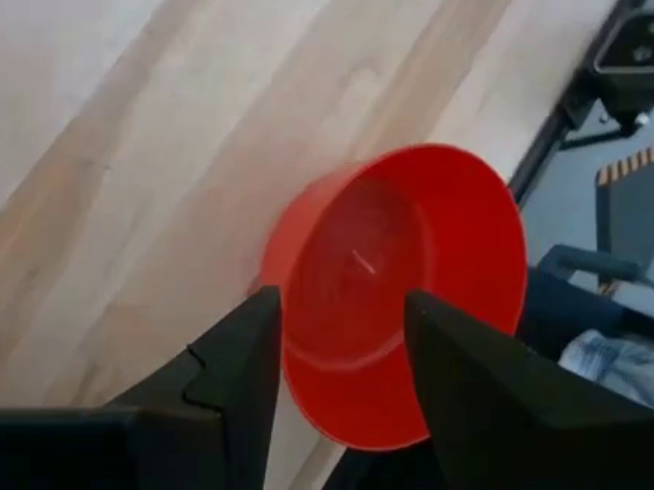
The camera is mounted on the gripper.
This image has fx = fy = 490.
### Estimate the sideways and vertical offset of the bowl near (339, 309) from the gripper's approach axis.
right 0.008 m / down 0.059 m

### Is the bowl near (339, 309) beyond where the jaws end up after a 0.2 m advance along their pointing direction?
no

